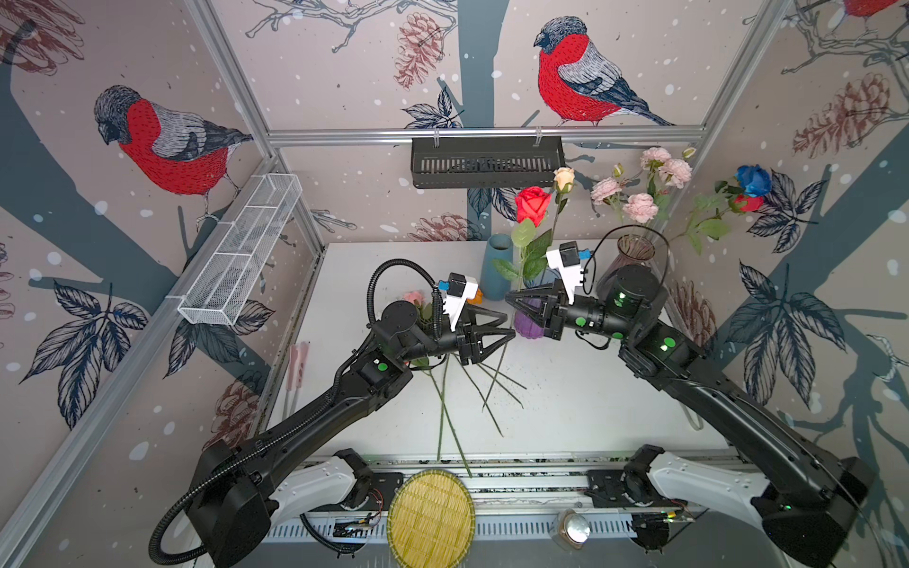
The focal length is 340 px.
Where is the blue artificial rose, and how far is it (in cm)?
(754, 181), 72.9 cm
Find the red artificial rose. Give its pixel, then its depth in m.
(706, 220), 0.814 m
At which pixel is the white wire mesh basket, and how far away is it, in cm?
(216, 301), 70.2 cm
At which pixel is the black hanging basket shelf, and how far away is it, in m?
(472, 160), 1.103 m
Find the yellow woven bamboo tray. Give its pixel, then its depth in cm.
(431, 519), 70.4 cm
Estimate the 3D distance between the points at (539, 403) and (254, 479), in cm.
64.8
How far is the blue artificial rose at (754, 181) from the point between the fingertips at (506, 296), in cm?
60.4
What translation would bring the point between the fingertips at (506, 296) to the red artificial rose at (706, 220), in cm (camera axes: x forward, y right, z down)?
21.7, 49.8, -16.6
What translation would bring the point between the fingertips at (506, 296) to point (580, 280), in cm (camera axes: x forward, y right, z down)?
-4.9, 11.1, -2.9
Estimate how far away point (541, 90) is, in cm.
91.2
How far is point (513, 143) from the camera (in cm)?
95.7
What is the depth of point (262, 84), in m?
0.887
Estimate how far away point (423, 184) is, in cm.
94.6
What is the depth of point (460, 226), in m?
1.251
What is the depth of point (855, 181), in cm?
58.2
